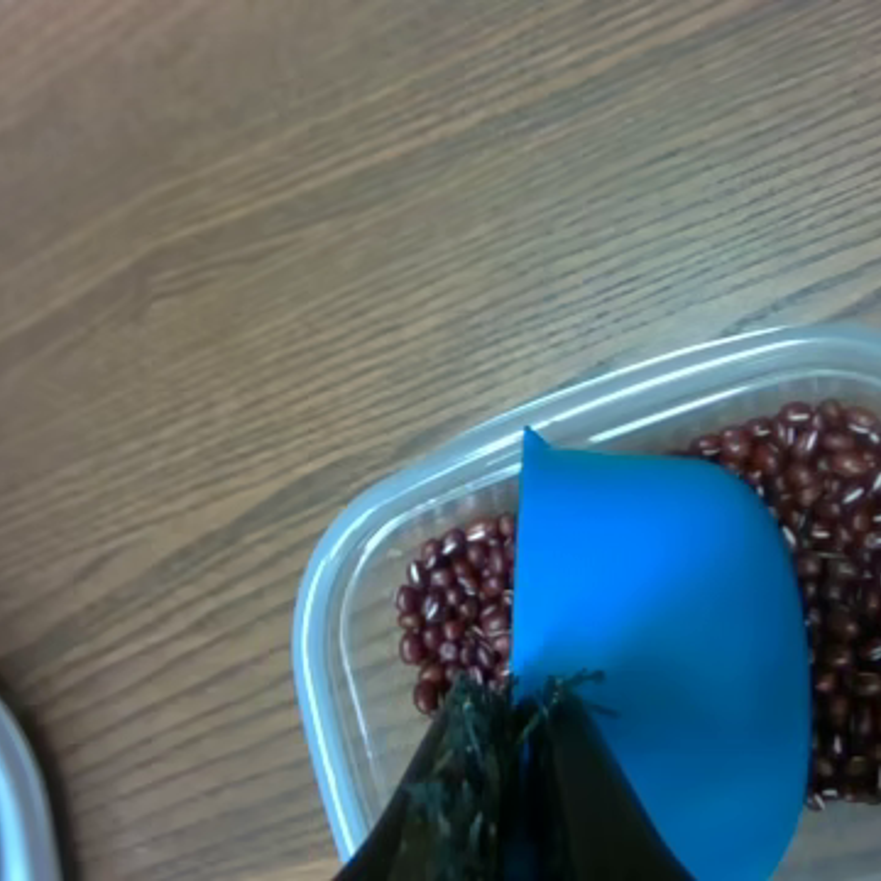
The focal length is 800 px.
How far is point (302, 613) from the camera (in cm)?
18.0
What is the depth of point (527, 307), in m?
0.251
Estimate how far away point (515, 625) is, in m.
0.116
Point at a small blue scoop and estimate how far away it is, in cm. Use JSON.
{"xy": [654, 573], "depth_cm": 12.1}
